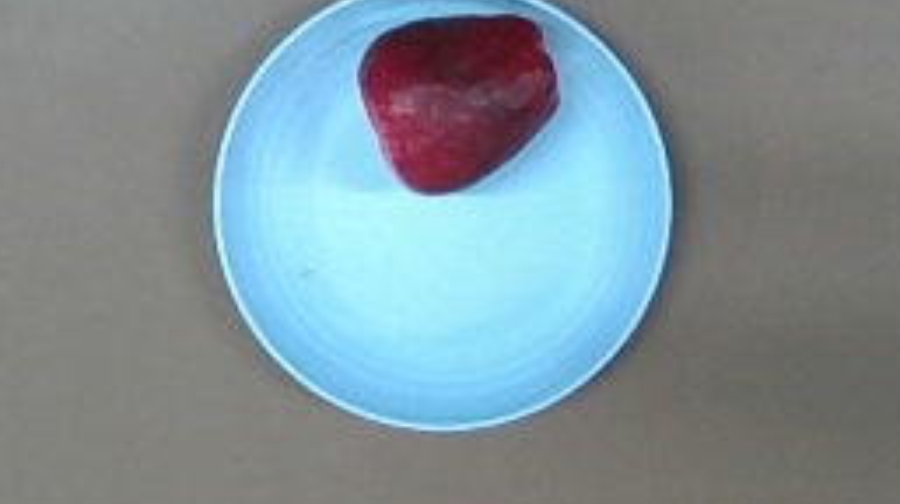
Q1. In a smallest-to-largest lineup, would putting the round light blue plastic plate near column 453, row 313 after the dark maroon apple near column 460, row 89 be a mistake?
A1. no

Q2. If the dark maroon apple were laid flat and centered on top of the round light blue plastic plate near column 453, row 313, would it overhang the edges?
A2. no

